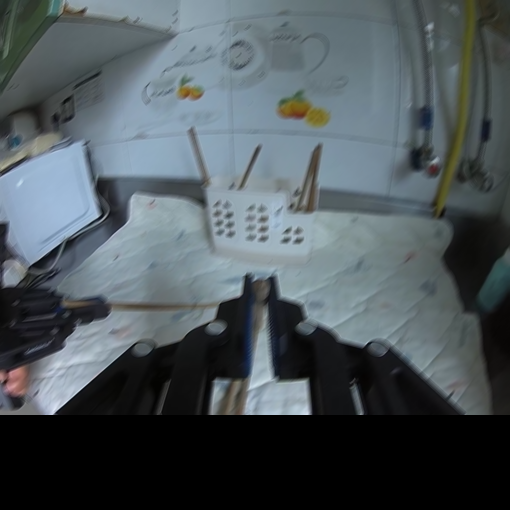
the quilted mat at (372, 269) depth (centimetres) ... 39
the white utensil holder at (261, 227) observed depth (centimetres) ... 40
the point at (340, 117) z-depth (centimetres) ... 40
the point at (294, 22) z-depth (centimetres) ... 34
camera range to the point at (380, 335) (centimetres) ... 26
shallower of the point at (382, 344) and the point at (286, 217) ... point at (382, 344)
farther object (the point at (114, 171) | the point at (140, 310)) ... point at (114, 171)
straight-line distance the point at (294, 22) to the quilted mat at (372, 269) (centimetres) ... 49
